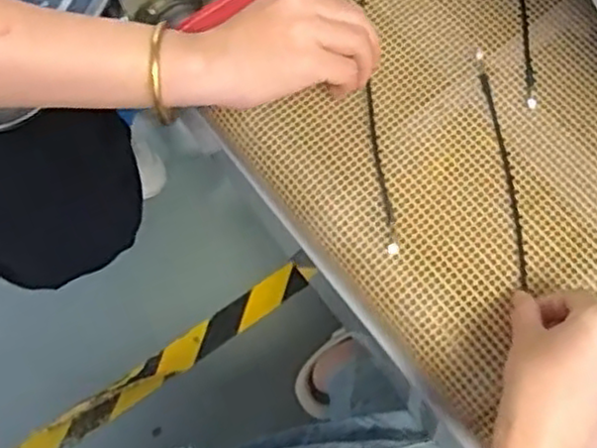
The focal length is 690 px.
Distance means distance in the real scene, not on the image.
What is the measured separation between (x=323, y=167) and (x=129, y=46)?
0.157 metres

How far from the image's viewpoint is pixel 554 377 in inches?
13.78

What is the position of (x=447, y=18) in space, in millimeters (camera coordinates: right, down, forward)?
(118, -163, 522)

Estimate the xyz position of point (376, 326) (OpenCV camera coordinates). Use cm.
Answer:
(5.5, 6.9, 48.8)

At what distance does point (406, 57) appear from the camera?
509 millimetres

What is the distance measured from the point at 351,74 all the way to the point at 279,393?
0.653m

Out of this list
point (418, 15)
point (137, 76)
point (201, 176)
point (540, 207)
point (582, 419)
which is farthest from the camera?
point (201, 176)

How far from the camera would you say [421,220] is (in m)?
0.474

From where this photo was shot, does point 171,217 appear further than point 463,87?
Yes

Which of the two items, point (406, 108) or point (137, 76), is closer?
point (137, 76)

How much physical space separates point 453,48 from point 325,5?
0.126 meters

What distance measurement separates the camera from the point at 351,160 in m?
0.490

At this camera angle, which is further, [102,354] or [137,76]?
[102,354]

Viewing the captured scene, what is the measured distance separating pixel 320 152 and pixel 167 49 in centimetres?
13.1

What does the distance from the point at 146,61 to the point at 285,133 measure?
117 mm

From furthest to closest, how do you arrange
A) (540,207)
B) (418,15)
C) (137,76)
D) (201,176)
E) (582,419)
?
(201,176) → (418,15) → (540,207) → (137,76) → (582,419)

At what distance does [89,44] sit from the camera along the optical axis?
409mm

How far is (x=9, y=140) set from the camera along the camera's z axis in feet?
2.016

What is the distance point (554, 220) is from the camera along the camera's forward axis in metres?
0.466

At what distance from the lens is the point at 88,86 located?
0.417m

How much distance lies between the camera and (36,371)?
1176 millimetres

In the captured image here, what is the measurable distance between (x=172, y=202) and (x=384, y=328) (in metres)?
0.742

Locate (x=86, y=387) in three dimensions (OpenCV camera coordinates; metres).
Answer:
(-0.327, 0.248, 1.161)
